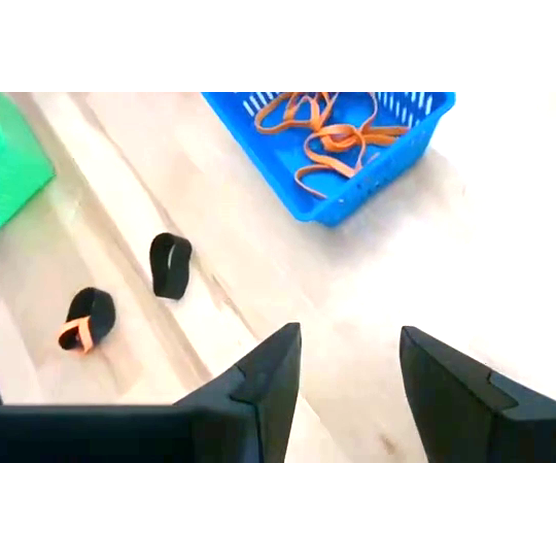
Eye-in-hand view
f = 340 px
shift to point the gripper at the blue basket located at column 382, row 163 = Right: 2cm, up: 5cm
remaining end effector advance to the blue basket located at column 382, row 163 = 10cm
